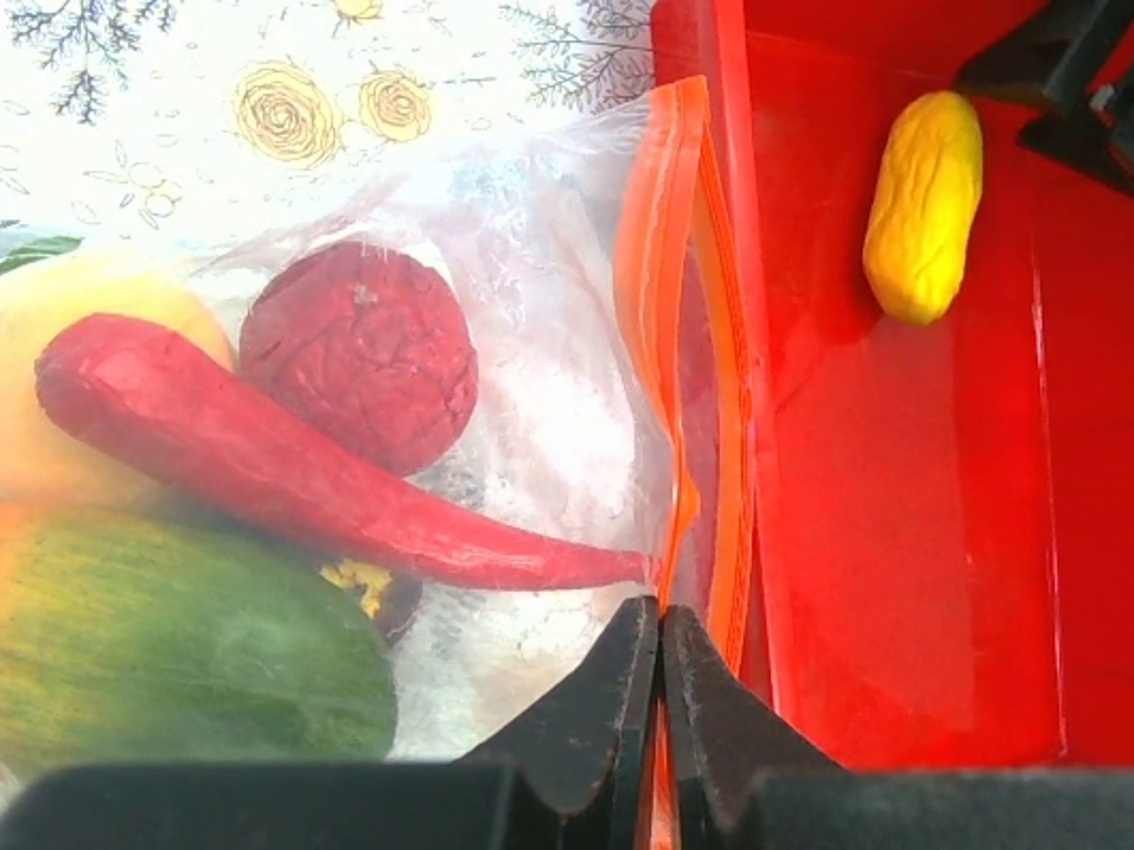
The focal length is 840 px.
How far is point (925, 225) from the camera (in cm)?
39.4
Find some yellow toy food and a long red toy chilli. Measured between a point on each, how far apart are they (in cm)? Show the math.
Yellow toy food: pixel (927, 193), depth: about 39.5 cm
Long red toy chilli: pixel (124, 385), depth: about 19.3 cm
Difference in the image plane: about 27.9 cm
Depth difference = 39.5 - 19.3 = 20.2 cm
Distance = sqrt(difference in the image plane^2 + depth difference^2) = sqrt(27.9^2 + 20.2^2) = 34.4 cm
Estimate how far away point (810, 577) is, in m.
0.41
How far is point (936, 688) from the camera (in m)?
0.46
